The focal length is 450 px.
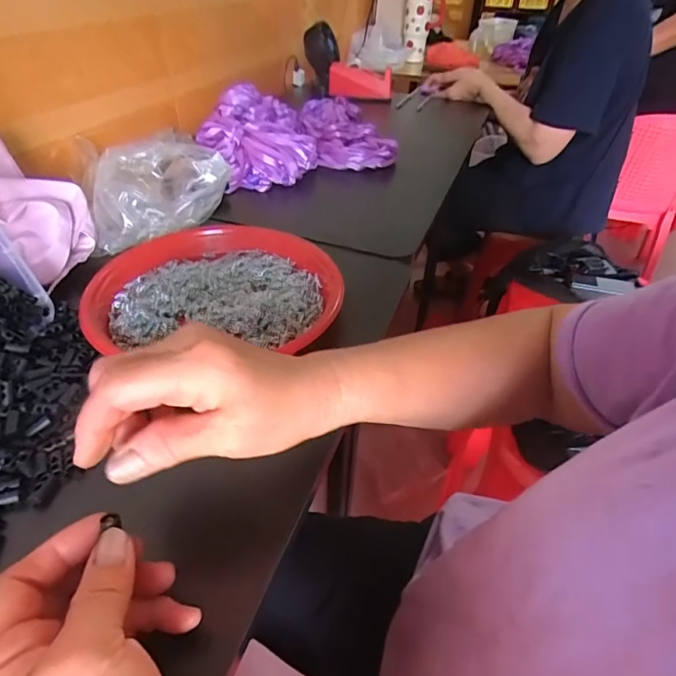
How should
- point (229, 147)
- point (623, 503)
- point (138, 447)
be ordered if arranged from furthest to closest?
1. point (229, 147)
2. point (138, 447)
3. point (623, 503)

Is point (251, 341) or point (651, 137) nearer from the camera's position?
point (251, 341)

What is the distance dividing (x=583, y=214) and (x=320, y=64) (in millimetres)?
789

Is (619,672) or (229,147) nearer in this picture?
(619,672)

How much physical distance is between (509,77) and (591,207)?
2.027 feet

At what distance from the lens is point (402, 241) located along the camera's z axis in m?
0.94

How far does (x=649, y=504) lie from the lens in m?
0.19

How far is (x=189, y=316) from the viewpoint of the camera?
0.43 metres

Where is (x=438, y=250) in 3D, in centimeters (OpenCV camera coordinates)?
(31.8, -27.8, 143.2)

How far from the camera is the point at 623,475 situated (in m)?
0.21

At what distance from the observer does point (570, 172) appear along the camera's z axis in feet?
3.63

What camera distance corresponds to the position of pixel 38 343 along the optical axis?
0.39 m

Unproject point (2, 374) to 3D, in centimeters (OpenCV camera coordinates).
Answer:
(-26.2, 2.8, 35.3)

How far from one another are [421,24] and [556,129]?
74.0 cm

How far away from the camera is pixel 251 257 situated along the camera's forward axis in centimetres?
51.2

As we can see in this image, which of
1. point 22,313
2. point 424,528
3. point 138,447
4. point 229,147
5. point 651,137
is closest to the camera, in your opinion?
point 138,447

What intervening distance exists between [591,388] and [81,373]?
378 millimetres

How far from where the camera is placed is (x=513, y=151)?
109.9 centimetres

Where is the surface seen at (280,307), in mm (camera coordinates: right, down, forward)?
(-55, -28, 428)

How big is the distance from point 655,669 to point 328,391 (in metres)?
0.18

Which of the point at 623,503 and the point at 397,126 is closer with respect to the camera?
the point at 623,503

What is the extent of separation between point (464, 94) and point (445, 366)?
3.373ft

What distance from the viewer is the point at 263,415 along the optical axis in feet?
0.74
